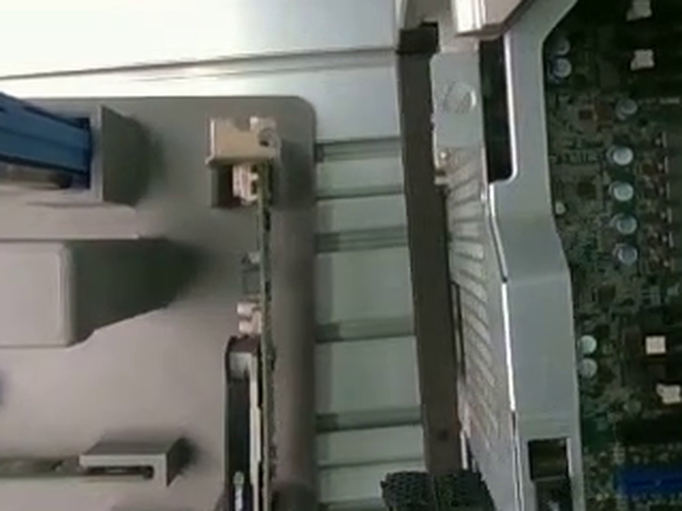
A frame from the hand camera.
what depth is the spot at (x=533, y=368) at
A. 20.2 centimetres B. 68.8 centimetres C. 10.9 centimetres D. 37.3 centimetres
A
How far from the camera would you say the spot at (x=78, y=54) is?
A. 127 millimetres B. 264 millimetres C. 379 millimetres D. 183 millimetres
C
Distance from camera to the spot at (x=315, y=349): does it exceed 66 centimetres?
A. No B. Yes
A
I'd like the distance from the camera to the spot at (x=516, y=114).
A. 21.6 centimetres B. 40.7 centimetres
A
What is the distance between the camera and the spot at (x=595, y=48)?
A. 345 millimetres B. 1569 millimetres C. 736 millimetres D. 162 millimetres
A
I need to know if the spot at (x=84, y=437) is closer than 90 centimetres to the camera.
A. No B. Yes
B
